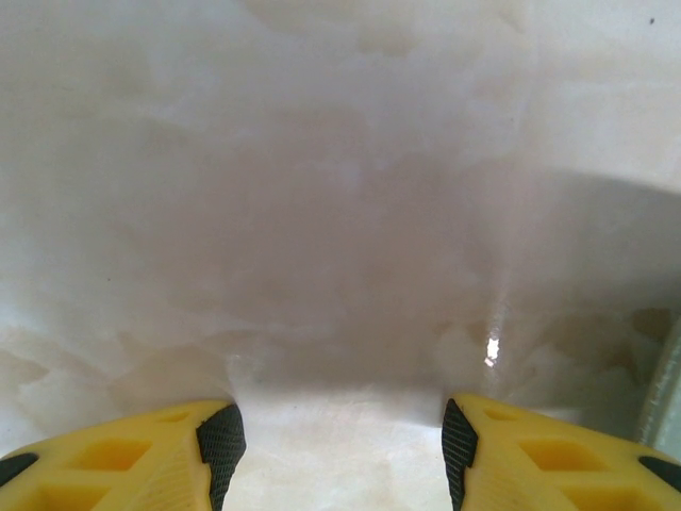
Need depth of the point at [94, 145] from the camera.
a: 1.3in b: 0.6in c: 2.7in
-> c
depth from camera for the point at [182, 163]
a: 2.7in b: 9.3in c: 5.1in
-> a
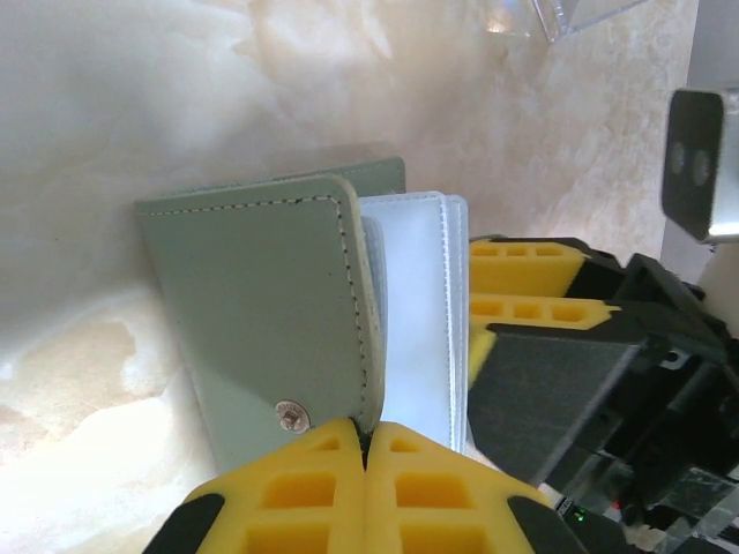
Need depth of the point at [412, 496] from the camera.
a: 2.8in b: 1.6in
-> a
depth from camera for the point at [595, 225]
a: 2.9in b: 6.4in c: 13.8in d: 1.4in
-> c
